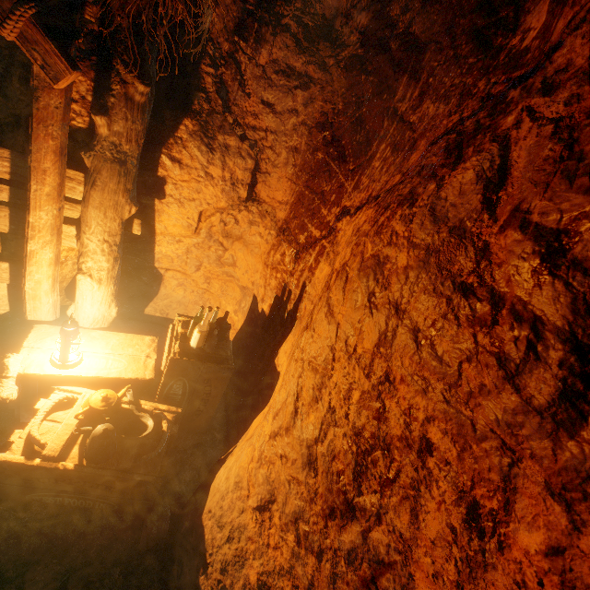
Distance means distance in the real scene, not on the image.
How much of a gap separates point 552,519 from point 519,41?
5.59 ft

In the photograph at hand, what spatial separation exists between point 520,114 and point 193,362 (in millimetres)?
2638

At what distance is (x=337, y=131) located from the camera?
8.48 ft

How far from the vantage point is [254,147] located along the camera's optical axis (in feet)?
10.0

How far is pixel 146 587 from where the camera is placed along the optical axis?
2092 mm

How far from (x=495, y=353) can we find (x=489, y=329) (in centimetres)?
7

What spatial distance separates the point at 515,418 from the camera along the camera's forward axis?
0.83 m

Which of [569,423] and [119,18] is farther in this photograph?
[119,18]

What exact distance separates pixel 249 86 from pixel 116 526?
399 centimetres

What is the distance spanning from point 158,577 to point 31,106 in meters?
3.45

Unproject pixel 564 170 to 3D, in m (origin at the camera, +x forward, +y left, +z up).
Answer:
(0.78, -0.72, 0.33)

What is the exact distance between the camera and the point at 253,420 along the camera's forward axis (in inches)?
111

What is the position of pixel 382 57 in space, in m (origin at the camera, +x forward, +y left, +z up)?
(2.21, -0.65, 1.78)

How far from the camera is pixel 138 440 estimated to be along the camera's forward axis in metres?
2.37

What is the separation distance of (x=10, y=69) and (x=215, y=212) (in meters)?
1.80

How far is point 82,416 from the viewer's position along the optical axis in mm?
2338

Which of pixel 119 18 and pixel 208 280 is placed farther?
pixel 208 280

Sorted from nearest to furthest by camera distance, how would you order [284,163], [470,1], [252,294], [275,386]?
[470,1] → [275,386] → [284,163] → [252,294]

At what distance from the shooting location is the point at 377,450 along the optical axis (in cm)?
127

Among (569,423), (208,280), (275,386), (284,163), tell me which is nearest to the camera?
(569,423)

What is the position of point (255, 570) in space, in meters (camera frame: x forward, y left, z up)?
(1.77, 0.23, -1.65)

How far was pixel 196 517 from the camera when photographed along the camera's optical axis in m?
2.21

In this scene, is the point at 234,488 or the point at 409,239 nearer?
the point at 409,239
